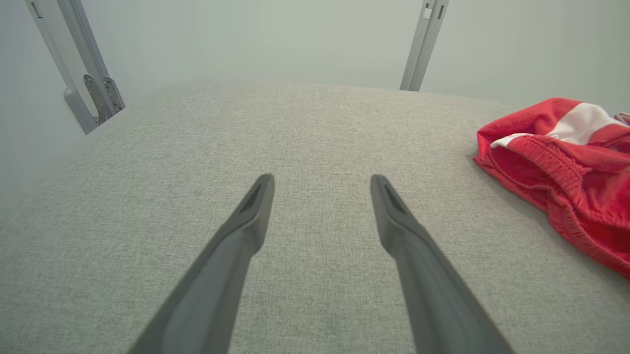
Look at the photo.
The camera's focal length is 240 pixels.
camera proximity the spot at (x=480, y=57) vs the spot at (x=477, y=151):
the spot at (x=477, y=151)
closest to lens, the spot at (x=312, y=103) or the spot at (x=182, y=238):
the spot at (x=182, y=238)
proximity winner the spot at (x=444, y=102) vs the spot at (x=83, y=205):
the spot at (x=83, y=205)
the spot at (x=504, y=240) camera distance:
204 millimetres
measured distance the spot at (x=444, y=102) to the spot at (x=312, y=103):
242 millimetres
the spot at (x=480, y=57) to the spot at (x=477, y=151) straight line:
632 millimetres
